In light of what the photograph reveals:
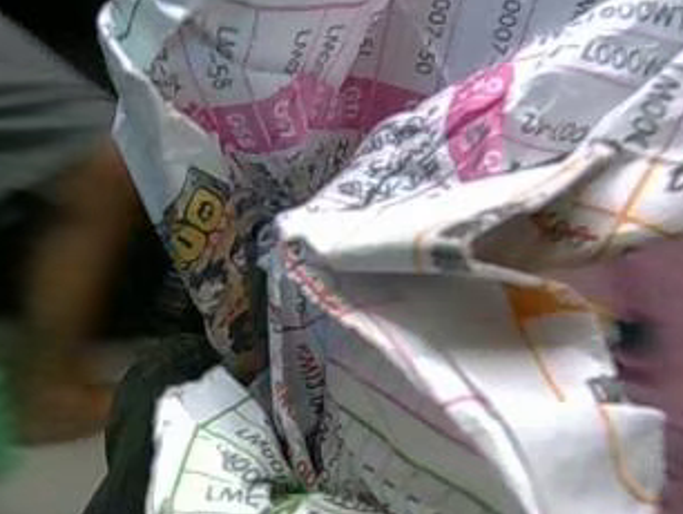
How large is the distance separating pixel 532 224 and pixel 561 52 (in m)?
0.01

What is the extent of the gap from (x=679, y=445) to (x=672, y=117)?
0.60m

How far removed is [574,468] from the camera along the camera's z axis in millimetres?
63

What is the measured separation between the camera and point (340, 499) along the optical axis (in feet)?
0.24

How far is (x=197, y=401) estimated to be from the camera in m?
0.08

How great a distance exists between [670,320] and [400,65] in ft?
2.29

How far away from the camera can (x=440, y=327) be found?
0.07 m

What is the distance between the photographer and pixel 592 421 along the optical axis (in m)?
0.07

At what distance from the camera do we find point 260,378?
86mm

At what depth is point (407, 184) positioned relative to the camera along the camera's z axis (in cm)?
7.5

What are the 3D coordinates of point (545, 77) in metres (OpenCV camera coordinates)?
(0.016, -0.014, 0.075)

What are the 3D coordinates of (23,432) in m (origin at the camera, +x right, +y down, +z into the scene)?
(-0.430, 0.238, 1.172)

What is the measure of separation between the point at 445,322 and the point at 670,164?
0.02 meters

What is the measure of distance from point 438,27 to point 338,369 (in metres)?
0.05

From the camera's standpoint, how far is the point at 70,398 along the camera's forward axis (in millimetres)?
1141

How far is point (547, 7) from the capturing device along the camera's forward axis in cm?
10.3

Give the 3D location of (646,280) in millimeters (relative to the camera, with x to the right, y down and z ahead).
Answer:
(251, 22, 810)
